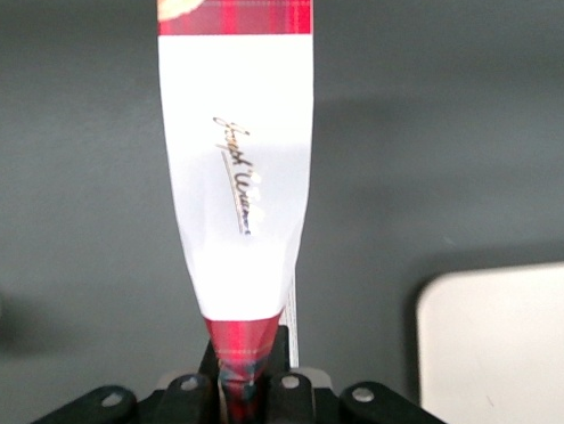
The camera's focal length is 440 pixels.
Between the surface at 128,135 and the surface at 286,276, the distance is 10 inches.
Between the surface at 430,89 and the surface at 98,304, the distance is 12 inches.
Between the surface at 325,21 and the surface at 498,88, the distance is 6 inches.
